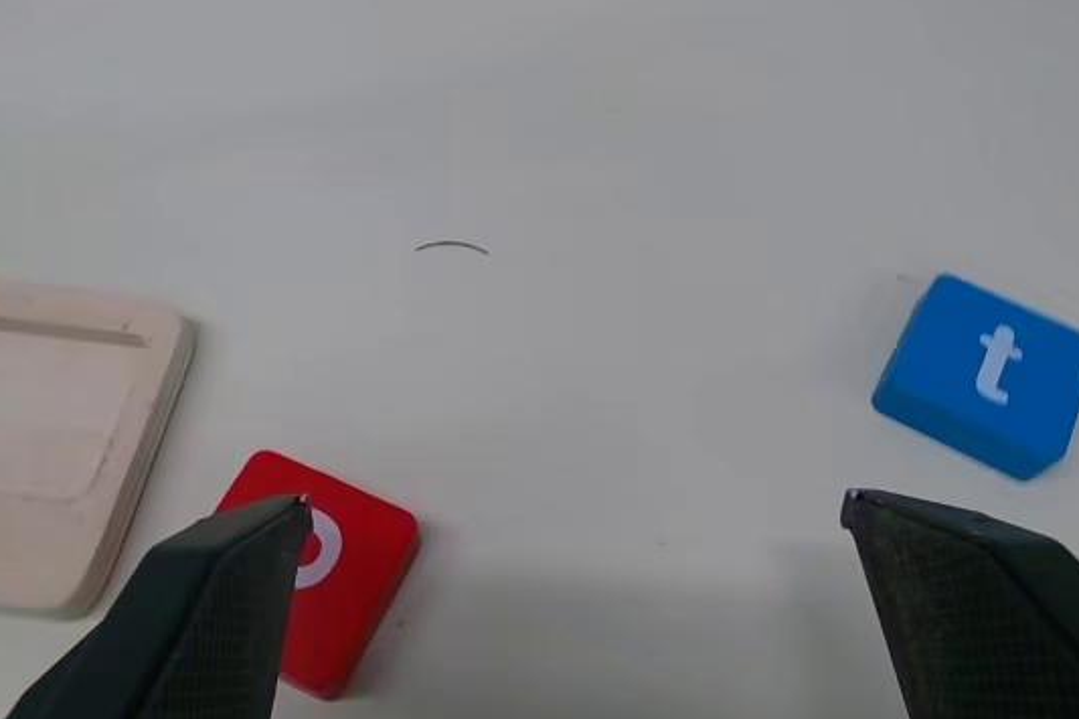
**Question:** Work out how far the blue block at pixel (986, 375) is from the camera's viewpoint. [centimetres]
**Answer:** It's about 13.9 centimetres away.

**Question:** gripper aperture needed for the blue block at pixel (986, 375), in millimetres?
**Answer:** It's about 31 millimetres across.

